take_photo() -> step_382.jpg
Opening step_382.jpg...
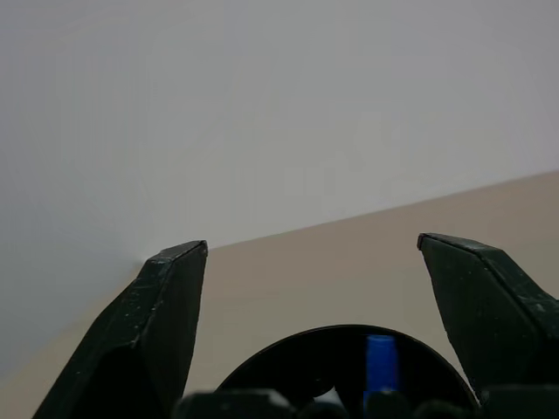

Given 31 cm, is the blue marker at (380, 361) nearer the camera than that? yes
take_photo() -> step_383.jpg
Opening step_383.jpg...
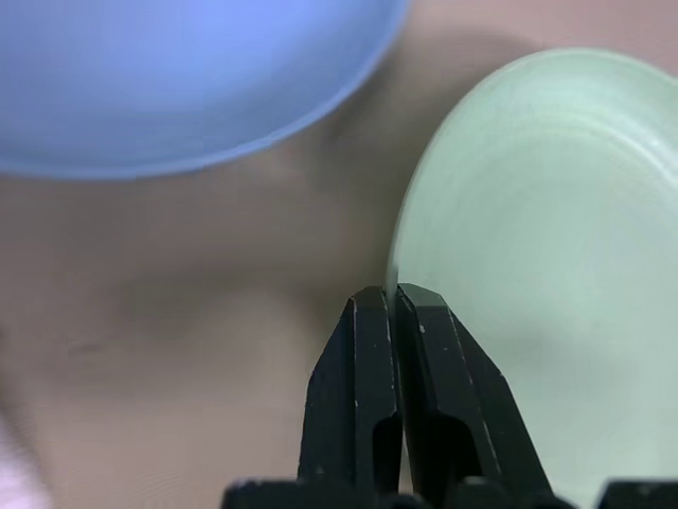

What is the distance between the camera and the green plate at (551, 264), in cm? 14.7 cm
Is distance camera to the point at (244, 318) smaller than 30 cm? yes
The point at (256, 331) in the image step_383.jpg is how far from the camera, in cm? 12.0 cm
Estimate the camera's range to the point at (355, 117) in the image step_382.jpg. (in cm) 52.3 cm
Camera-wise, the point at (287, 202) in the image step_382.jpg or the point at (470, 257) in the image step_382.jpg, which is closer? the point at (470, 257) in the image step_382.jpg
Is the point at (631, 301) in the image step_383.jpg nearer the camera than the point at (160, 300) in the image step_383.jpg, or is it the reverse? the point at (160, 300) in the image step_383.jpg
